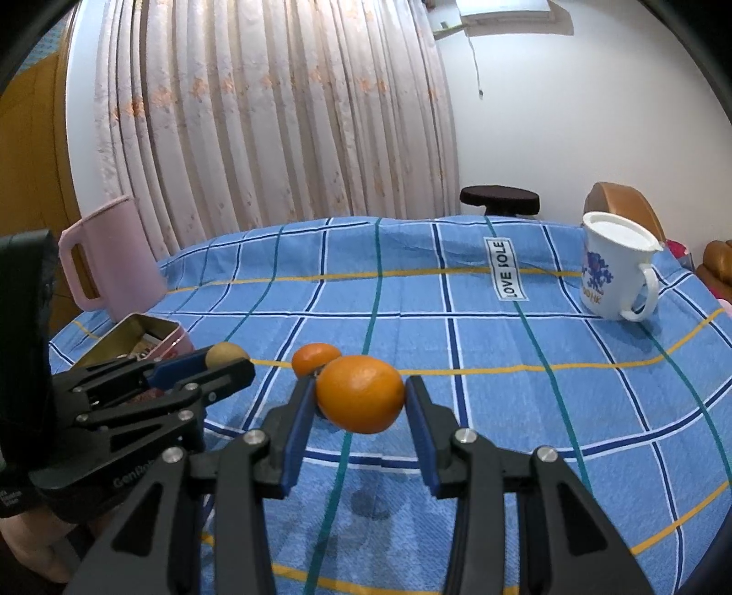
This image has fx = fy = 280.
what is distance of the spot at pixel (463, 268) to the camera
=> about 31.9 cm
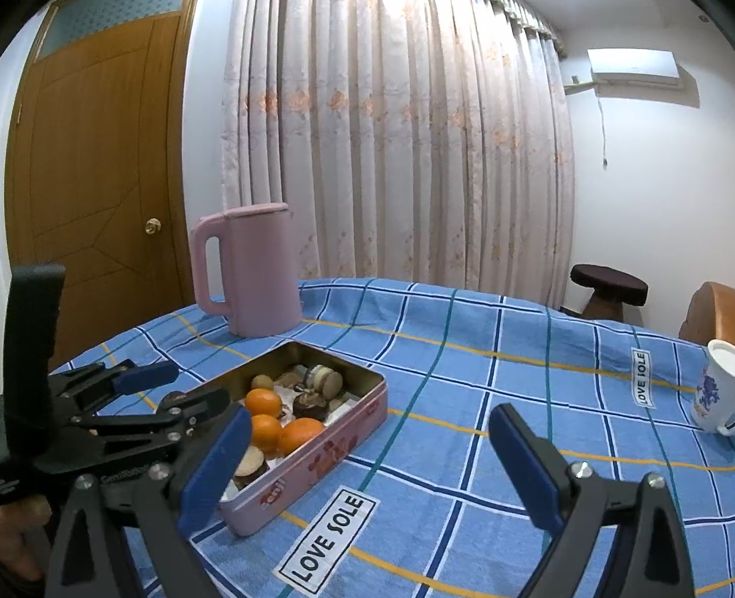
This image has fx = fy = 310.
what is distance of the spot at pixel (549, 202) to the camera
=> about 186.7 cm
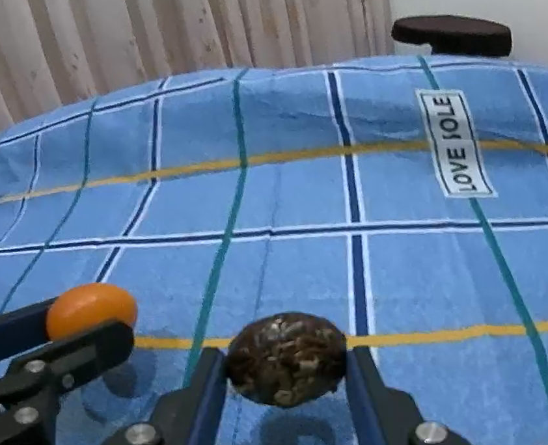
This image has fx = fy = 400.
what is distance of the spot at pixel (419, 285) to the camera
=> about 18.2 cm
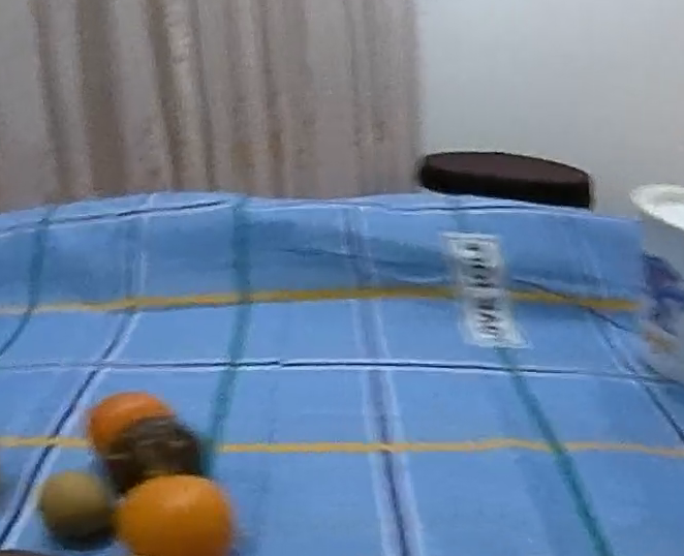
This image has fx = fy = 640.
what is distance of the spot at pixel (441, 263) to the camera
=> about 41.4 cm
